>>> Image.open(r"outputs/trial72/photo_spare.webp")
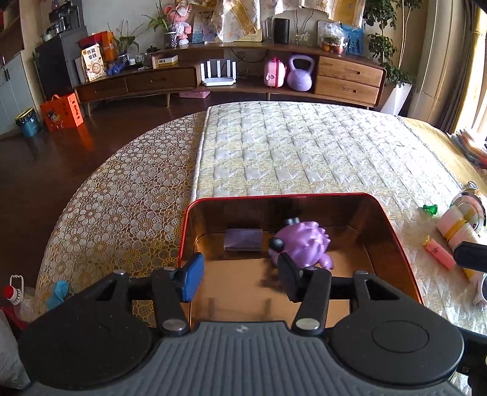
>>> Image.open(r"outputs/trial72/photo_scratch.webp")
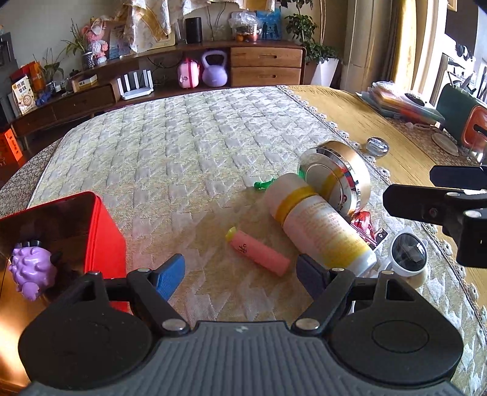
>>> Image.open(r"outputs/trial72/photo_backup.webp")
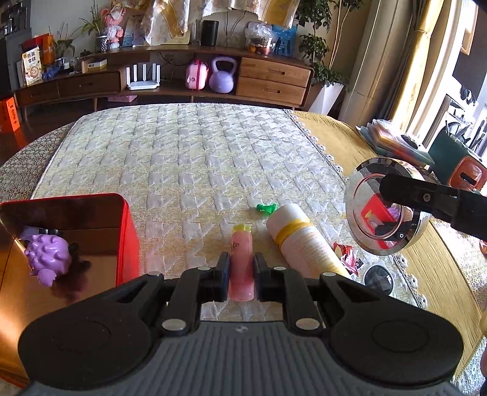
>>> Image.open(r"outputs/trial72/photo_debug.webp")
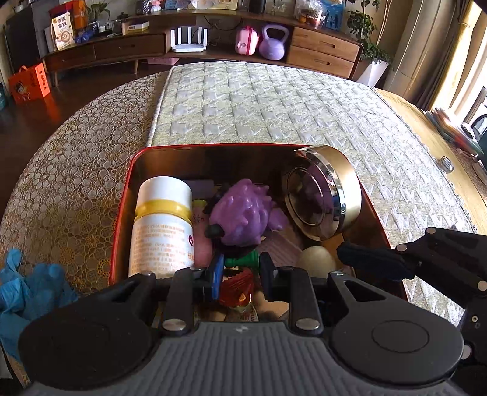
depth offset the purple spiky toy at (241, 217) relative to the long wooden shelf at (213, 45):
-1260 millimeters
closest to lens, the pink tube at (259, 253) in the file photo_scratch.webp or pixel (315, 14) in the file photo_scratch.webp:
the pink tube at (259, 253) in the file photo_scratch.webp
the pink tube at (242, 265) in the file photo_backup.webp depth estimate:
132 millimeters
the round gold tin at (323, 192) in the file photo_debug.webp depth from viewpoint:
151 millimeters
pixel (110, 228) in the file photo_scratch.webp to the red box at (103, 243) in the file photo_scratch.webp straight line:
26 millimeters
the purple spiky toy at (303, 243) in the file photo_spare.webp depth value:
172 millimeters
